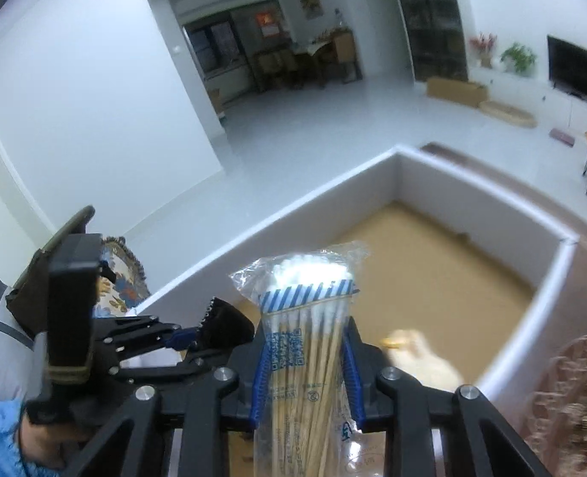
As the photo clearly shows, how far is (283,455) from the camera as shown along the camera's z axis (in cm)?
9.4

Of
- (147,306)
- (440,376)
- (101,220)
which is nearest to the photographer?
(440,376)

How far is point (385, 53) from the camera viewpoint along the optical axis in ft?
11.109

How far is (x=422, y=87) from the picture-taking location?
2.624 metres

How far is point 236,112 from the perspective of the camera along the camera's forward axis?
3840mm

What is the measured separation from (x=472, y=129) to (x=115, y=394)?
8.022 feet

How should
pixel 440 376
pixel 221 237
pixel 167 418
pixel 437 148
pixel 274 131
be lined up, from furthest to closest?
1. pixel 274 131
2. pixel 221 237
3. pixel 437 148
4. pixel 440 376
5. pixel 167 418

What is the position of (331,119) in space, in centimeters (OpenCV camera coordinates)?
(38.1, -123.6, 250.2)

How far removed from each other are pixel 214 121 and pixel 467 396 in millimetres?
3471

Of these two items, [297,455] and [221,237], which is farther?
[221,237]

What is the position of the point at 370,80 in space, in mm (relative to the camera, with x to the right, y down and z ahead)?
(1152, -2468, 3415)

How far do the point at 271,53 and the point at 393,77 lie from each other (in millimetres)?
2122

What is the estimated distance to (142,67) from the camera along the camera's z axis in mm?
1306

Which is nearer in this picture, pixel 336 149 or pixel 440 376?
pixel 440 376

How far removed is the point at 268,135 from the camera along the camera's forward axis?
2618 mm

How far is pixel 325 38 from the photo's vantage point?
3230 mm

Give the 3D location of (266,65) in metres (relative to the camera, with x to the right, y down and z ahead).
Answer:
(-0.501, -3.091, 3.953)

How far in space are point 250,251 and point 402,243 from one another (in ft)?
0.733

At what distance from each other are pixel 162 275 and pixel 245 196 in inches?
30.47

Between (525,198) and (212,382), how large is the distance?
559 mm

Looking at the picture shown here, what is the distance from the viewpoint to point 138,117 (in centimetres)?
148.7

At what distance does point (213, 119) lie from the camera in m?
2.963

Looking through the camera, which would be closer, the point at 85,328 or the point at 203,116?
the point at 85,328
